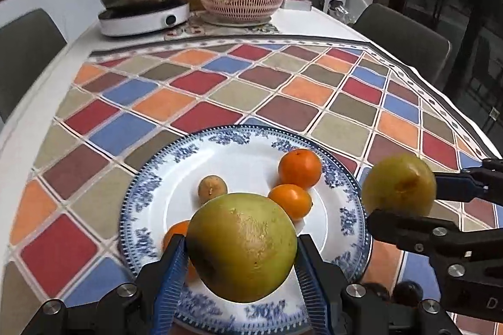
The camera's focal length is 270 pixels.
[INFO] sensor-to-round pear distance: 8.6 centimeters
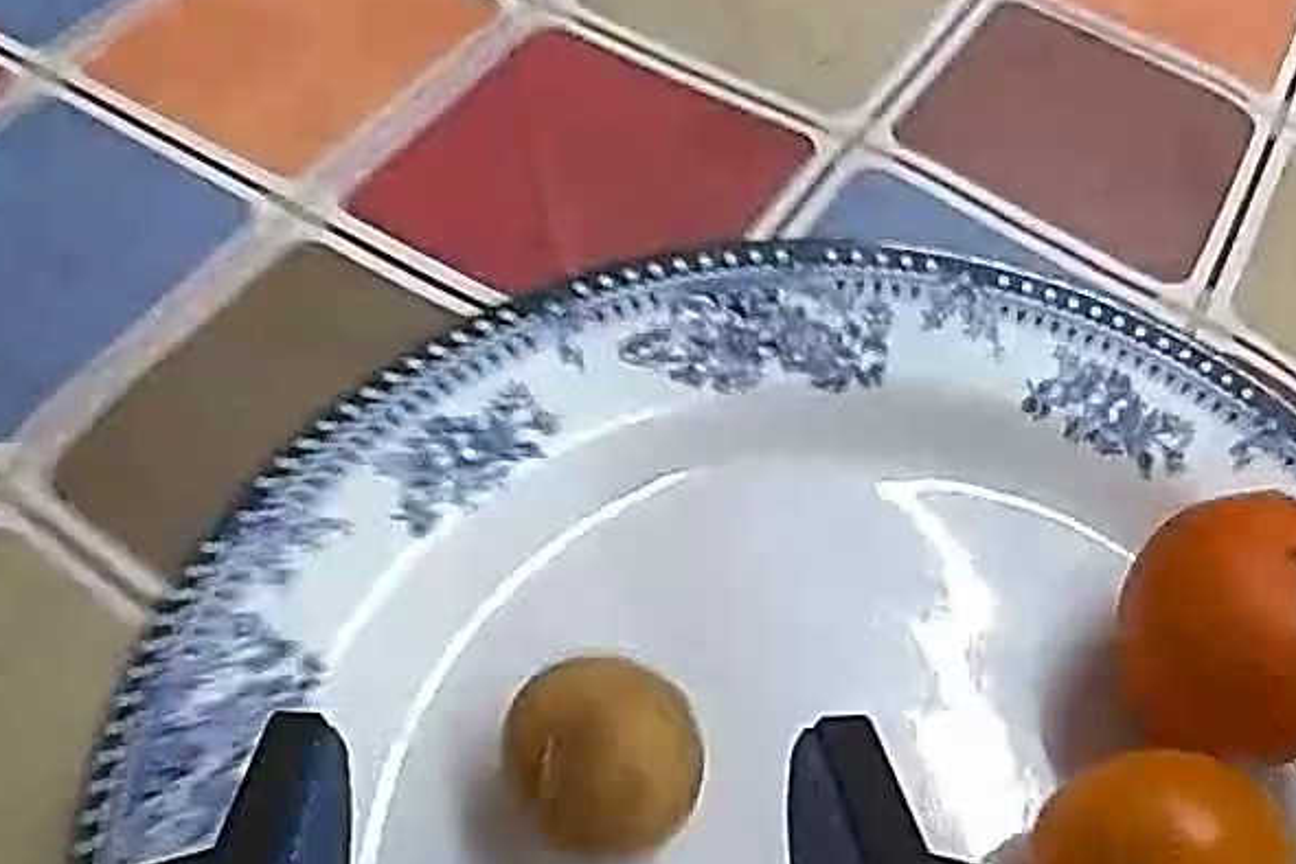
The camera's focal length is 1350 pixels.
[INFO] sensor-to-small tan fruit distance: 16.4 centimeters
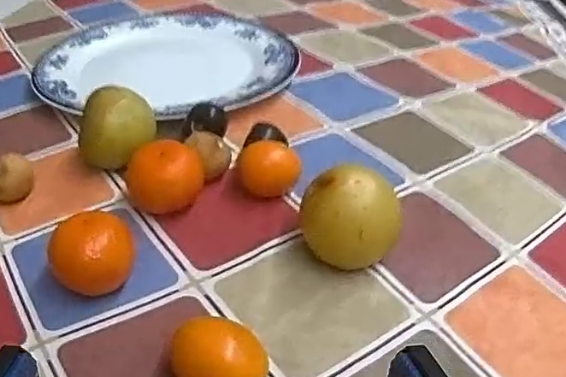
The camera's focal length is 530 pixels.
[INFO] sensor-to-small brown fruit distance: 28.3 centimeters
